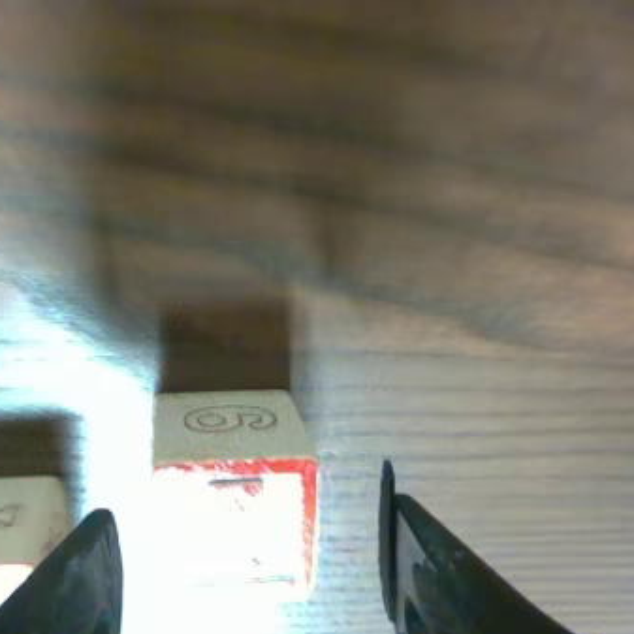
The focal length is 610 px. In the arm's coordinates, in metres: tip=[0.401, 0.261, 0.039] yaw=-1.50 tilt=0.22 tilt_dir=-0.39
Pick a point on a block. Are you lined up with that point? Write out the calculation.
Block: pixel (234, 491)
Spot straight below the gripper: (231, 525)
Offset right in the image ~ 0.000 m
Offset up in the image ~ 0.006 m
Image right, in the arm's axes = (cos(yaw), sin(yaw)) = (cos(-1.50), sin(-1.50)) = (0.071, -0.997)
Image up, in the arm's axes = (-sin(yaw), cos(yaw)) = (0.997, 0.071)
Move = offset right * image right + offset up * image up = 0.000 * (0.071, -0.997) + 0.006 * (0.997, 0.071) = (0.006, 0.000) m
New position = tip + move = (0.401, 0.261) + (0.006, 0.000) = (0.407, 0.261) m
Distance to move = sqrt(0.006**2 + 0.000**2) = 0.006 m
Lined up (within 0.02 m)? 0.006 < 0.02, so yes
